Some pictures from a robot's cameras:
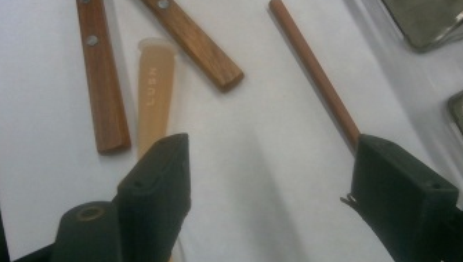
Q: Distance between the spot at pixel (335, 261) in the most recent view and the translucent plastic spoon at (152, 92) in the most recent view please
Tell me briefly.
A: Around 124 millimeters.
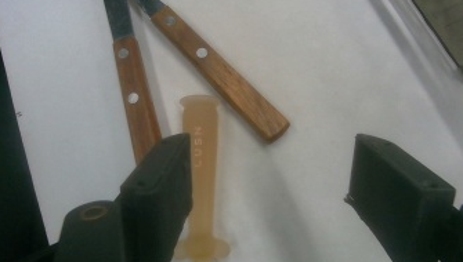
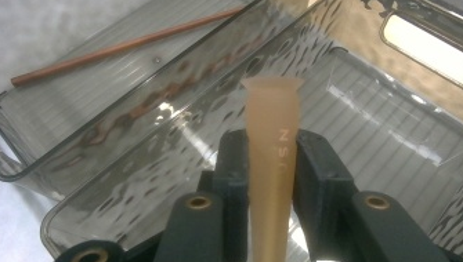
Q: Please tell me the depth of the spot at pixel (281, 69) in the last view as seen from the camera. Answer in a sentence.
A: It's roughly 225 millimeters from the lens.
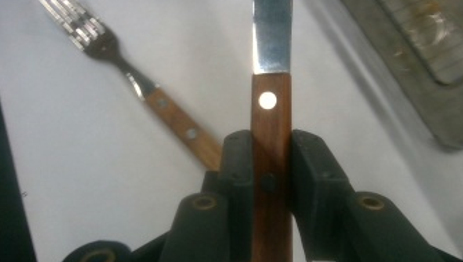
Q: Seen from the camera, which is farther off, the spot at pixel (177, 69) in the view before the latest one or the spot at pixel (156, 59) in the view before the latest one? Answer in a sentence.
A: I'd go with the spot at pixel (156, 59) in the view before the latest one.
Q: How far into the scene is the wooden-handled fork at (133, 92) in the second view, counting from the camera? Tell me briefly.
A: Estimated at 159 millimeters.
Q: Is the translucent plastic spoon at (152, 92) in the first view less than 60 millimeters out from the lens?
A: no
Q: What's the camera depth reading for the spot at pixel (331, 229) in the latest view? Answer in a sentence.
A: It's roughly 70 millimeters from the lens.
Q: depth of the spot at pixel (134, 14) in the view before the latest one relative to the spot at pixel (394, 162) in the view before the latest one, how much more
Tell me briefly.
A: by 95 millimeters
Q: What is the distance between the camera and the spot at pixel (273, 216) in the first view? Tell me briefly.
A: Roughly 152 millimeters from the viewpoint.
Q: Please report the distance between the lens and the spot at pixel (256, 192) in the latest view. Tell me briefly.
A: Around 85 millimeters.
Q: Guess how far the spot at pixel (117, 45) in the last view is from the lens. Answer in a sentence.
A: It's 208 millimeters away.
